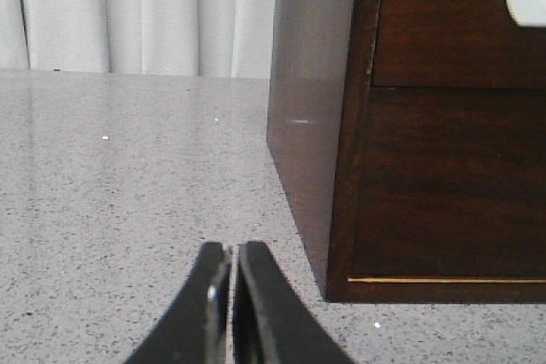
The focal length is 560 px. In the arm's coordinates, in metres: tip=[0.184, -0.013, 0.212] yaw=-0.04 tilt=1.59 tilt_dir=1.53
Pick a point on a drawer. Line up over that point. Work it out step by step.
Drawer: pixel (447, 32)
Where the gripper would land: below the image
Gap right in the image ≈ 0.098 m
Gap up in the image ≈ 0.156 m
Image right, in the arm's axes = (cos(yaw), sin(yaw)) = (cos(-0.04), sin(-0.04)) = (0.999, -0.040)
Image up, in the arm's axes = (-sin(yaw), cos(yaw)) = (0.040, 0.999)
Move = gap right × image right + gap up × image up = 0.098 × (0.999, -0.040) + 0.156 × (0.040, 0.999) = (0.104, 0.152) m
New position = tip + move = (0.184, -0.013) + (0.104, 0.152) = (0.288, 0.139) m
Length of the move = √(0.104² + 0.152²) = 0.184 m
Lined up before moving (within 0.02 m)? 0.184 ≥ 0.02, so no
